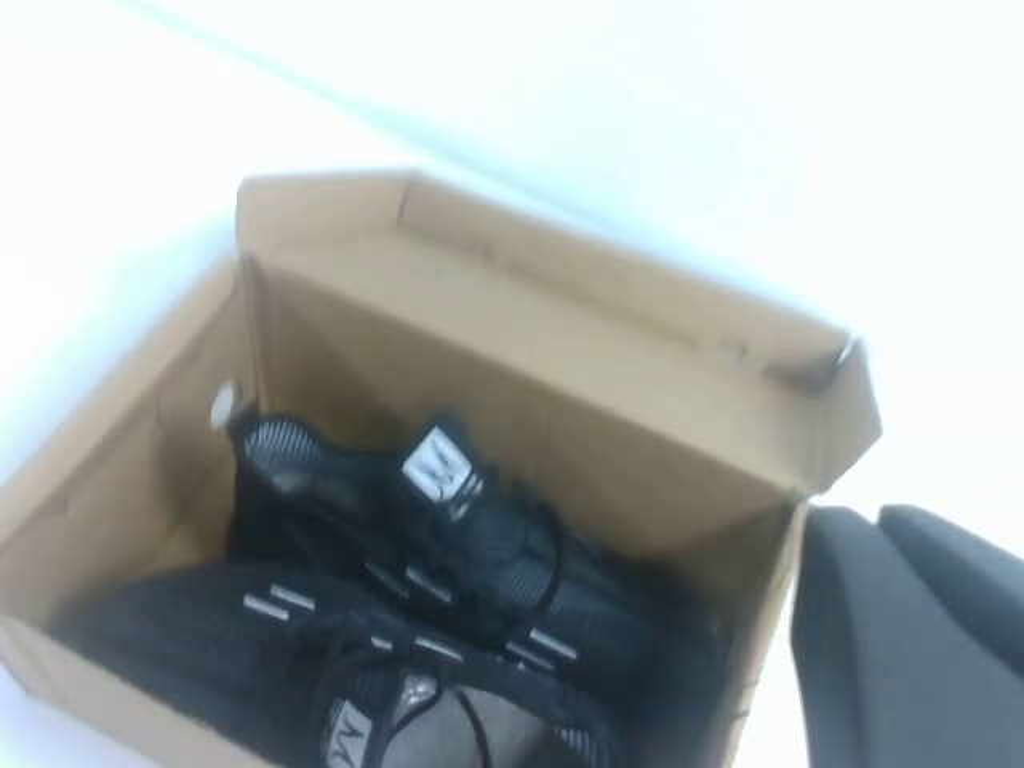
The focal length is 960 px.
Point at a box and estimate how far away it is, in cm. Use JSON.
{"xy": [680, 408], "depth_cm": 48.9}
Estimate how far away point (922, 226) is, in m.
0.613
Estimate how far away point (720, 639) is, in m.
0.483
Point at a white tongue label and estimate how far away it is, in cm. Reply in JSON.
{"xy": [439, 468], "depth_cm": 45.9}
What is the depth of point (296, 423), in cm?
48.3
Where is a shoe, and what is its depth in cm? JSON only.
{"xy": [468, 552], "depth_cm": 46.7}
